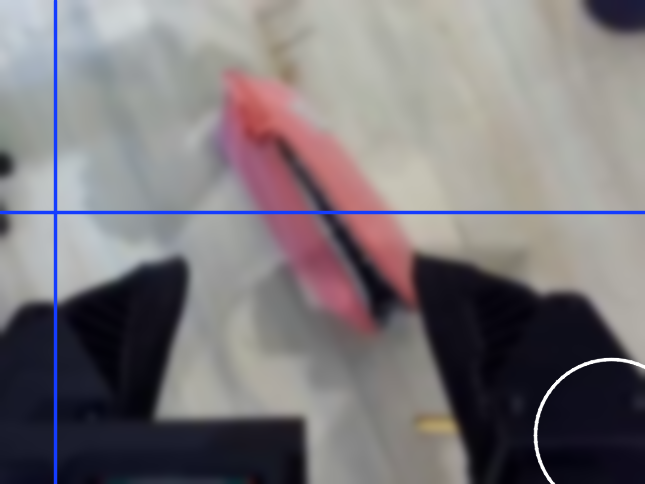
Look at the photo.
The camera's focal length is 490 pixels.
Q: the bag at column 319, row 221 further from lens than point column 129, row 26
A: No.
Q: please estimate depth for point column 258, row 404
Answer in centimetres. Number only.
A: 43.8
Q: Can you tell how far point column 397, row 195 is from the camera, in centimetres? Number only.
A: 42.8
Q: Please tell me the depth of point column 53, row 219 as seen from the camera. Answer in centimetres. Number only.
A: 44.4
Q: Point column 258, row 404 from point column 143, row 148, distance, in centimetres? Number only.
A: 25.3
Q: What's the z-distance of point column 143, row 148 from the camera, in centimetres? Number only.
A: 43.8
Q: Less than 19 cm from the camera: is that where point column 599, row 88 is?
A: No.
